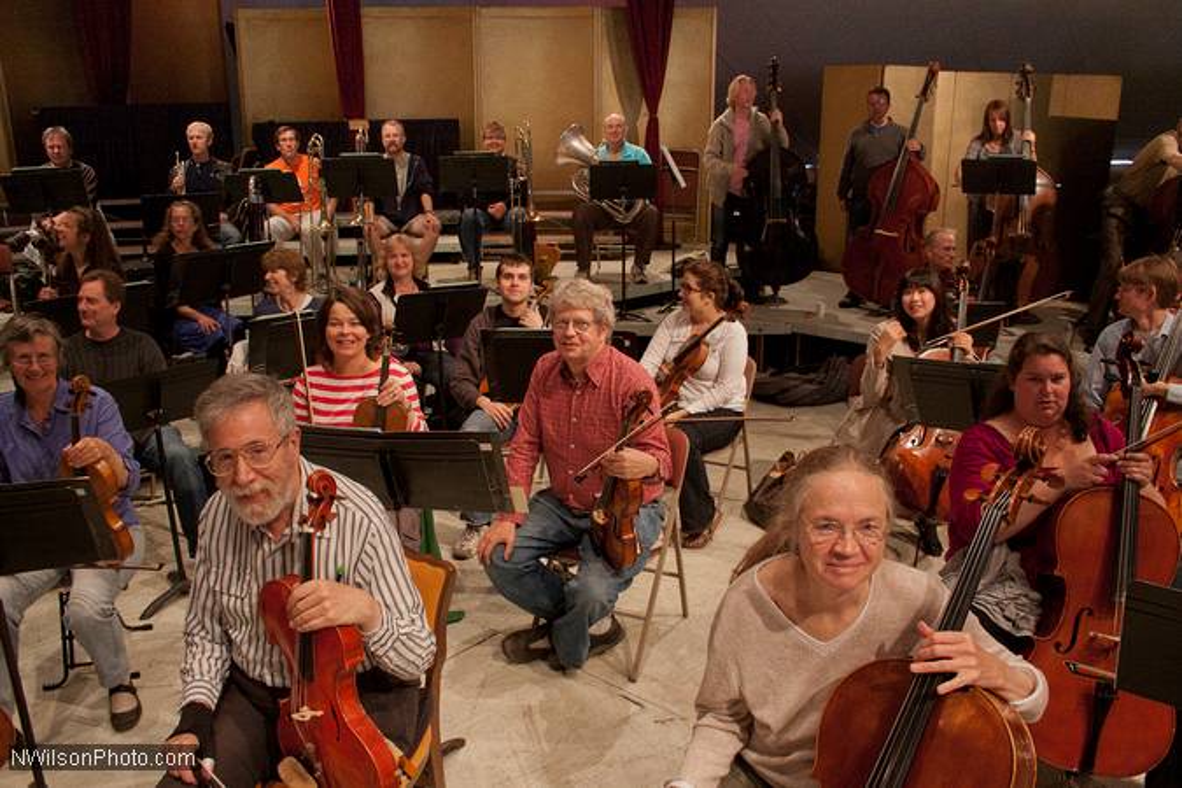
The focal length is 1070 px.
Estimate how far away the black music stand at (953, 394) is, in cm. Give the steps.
Edge pixels: (889, 375), (1001, 383)
Physical size ~ 39.4 cm
Apparent size = sqrt((1001 - 889)**2 + (383 - 375)**2) = 112 px
Depth = focal length * physical size / apparent size = 1070 * 39.4 / 112 = 376.4 cm
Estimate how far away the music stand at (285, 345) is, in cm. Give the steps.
Edge pixels: (248, 344), (318, 344)
Physical size ~ 30.1 cm
Apparent size = 318 - 248 = 70 px
Depth = focal length * physical size / apparent size = 1070 * 30.1 / 70 = 460.1 cm
